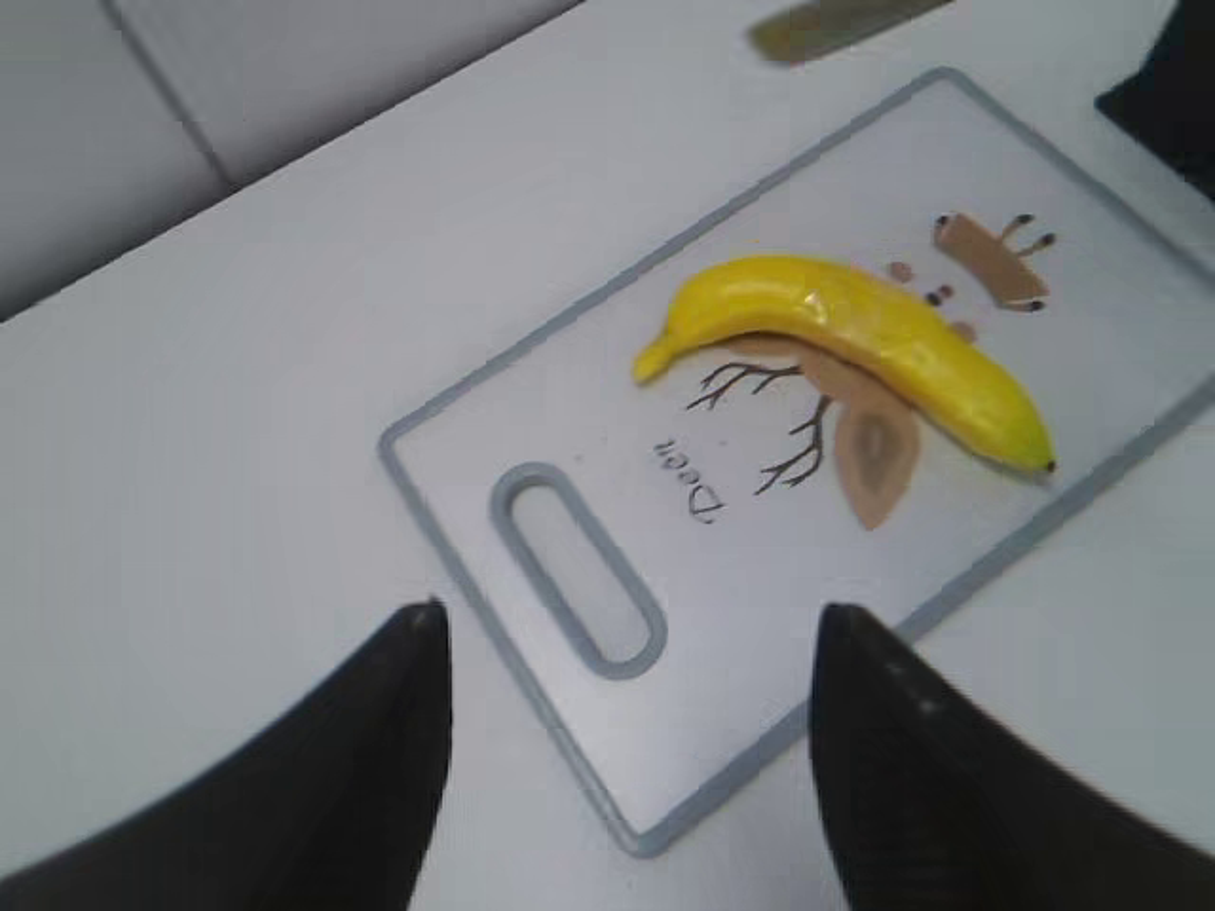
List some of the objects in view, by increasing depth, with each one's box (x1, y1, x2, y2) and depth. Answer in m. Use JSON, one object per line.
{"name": "yellow banana", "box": [632, 256, 1056, 473], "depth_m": 0.417}
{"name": "white cutting board", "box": [383, 70, 1215, 854], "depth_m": 0.433}

